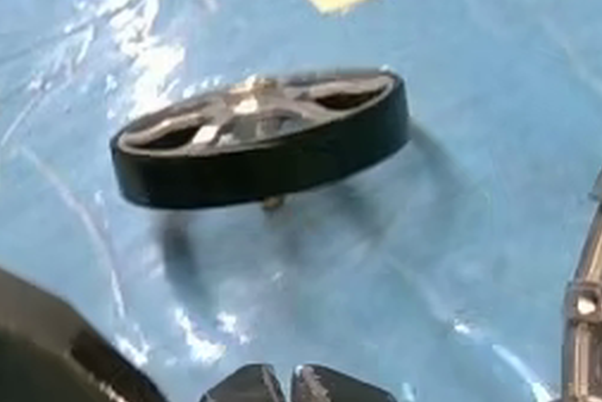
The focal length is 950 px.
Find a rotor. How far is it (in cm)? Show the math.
Position in the image: (258, 136)
Edge pixels: (114, 172), (409, 104)
Apparent size = sqrt((409 - 114)^2 + (172 - 104)^2) = 303 px
Real size ≈ 8.1 cm
Distance = focal length * real size / apparent size = 950 * 8.1 / 303 = 25.4 cm
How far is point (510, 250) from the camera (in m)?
0.223
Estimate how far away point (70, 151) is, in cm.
35.0
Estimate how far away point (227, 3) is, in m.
0.397
